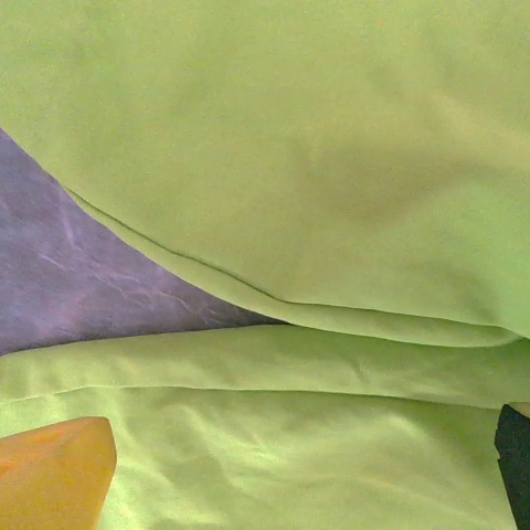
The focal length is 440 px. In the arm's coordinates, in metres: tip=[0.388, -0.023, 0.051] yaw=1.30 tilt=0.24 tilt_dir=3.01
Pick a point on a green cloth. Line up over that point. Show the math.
Green cloth: pixel (421, 173)
Where the gripper would land: (307, 367)
Gap right in the image ≈ 0.031 m
Gap up in the image ≈ 0.052 m
Image right, in the arm's axes = (cos(yaw), sin(yaw)) = (cos(1.30), sin(1.30)) = (0.267, 0.964)
Image up, in the arm's axes = (-sin(yaw), cos(yaw)) = (-0.964, 0.267)
Move = gap right * image right + gap up * image up = 0.031 * (0.267, 0.964) + 0.052 * (-0.964, 0.267) = (-0.042, 0.044) m
Goal = tip + move = (0.388, -0.023) + (-0.042, 0.044) = (0.346, 0.021) m
Distance to move = sqrt((-0.042)^2 + 0.044^2) = 0.061 m
Lined up before the move (within 0.02 m)? 0.061 >= 0.02, so no
